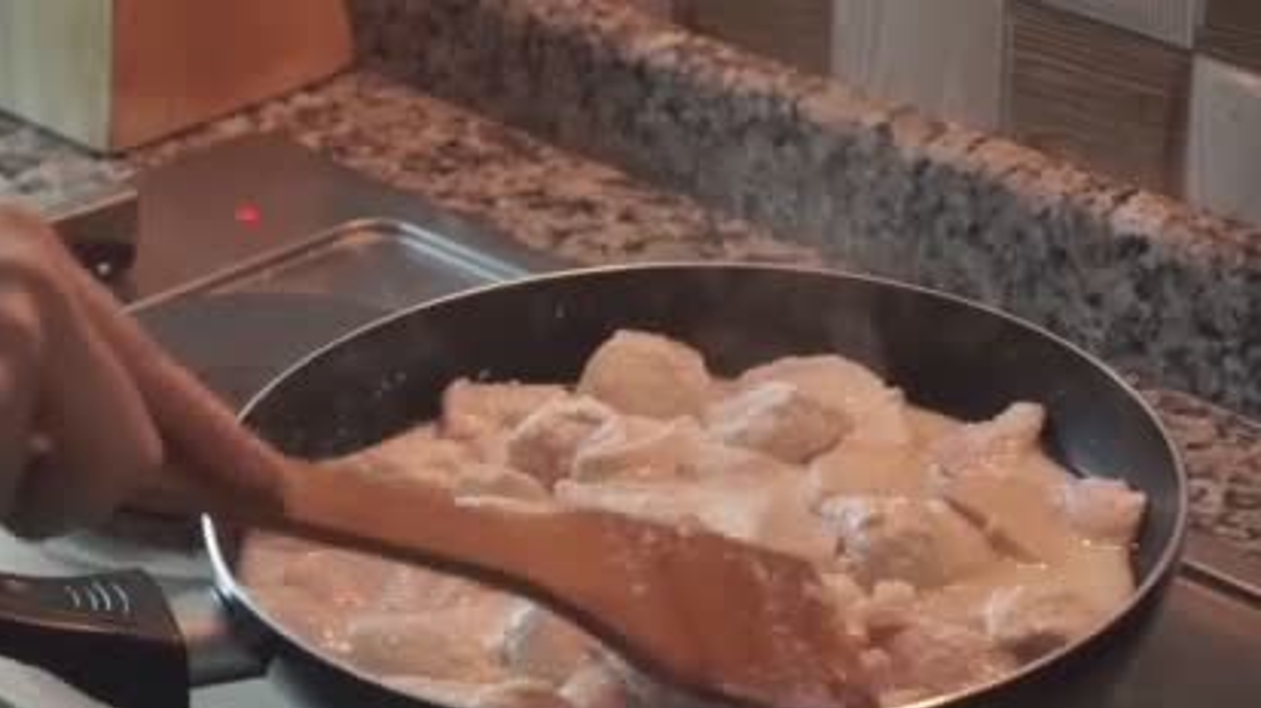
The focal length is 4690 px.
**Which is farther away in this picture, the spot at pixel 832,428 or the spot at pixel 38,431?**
the spot at pixel 832,428

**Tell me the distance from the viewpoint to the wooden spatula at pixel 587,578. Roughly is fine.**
approx. 1.3 m

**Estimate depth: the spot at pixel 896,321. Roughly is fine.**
approx. 1.5 m

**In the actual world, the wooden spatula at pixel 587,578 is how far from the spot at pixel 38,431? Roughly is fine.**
approx. 0.2 m

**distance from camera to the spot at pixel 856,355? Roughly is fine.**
approx. 1.5 m

